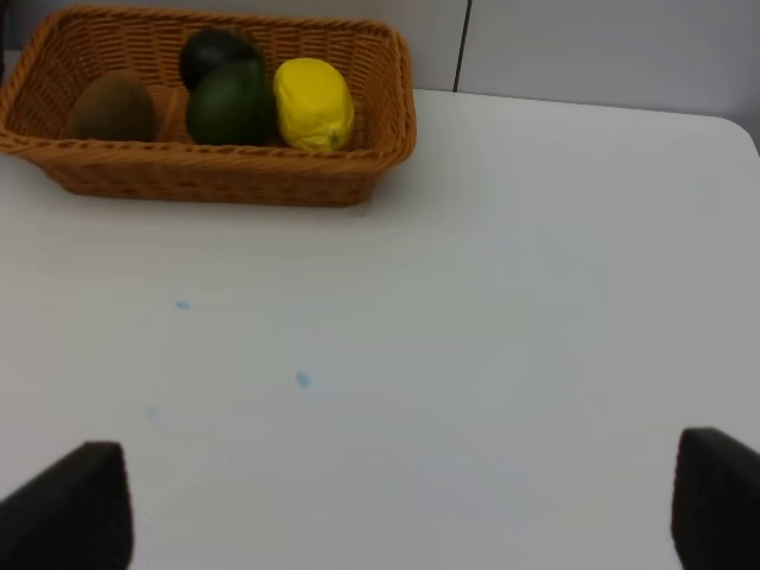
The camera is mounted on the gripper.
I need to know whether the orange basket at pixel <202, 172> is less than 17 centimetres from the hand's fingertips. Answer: No.
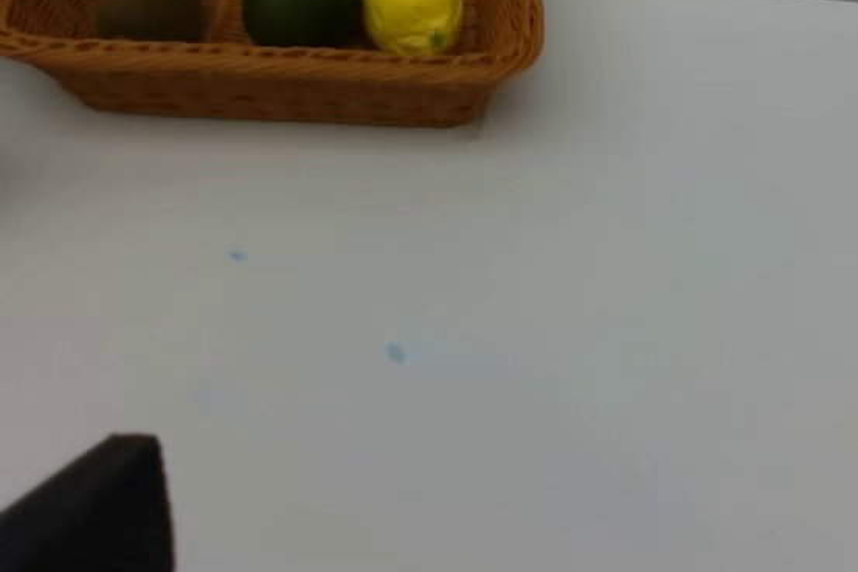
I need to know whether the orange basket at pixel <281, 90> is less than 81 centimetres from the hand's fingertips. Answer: Yes.
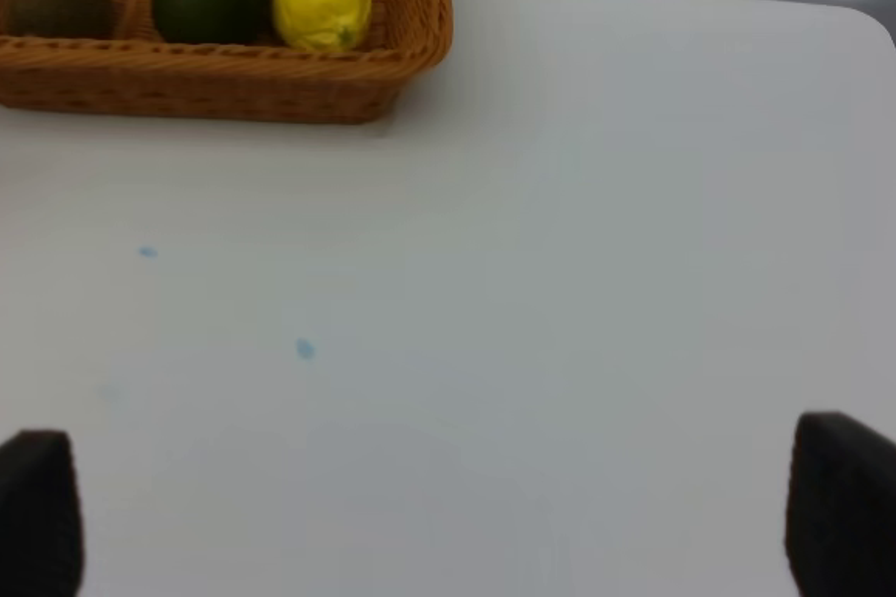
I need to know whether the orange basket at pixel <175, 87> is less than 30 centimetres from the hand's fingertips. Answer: No.
